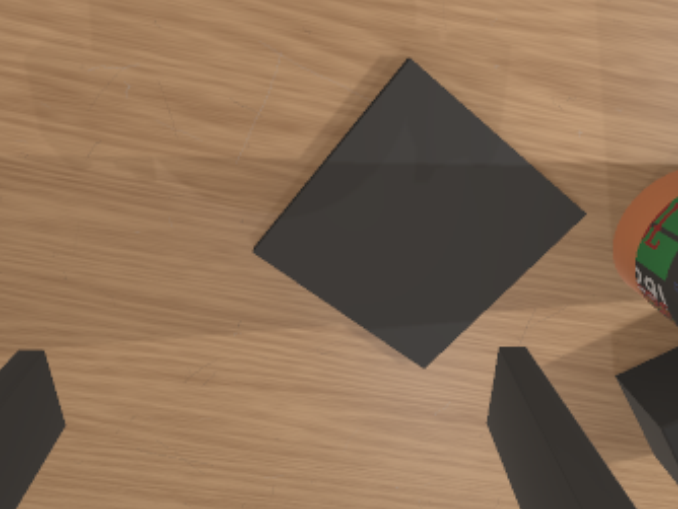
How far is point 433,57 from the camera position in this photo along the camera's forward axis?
0.173 meters

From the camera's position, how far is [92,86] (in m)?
0.169

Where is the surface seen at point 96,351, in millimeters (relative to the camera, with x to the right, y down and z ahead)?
(-103, 41, 214)

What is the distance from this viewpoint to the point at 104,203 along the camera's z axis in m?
0.187

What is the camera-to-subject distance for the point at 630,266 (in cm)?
19.9

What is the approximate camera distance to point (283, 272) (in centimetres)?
19.9

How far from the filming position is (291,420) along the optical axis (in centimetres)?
23.7

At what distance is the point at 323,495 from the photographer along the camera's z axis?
258 mm

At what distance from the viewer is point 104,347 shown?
0.214 meters

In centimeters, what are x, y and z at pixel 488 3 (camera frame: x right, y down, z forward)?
(4.8, -8.3, 16.7)
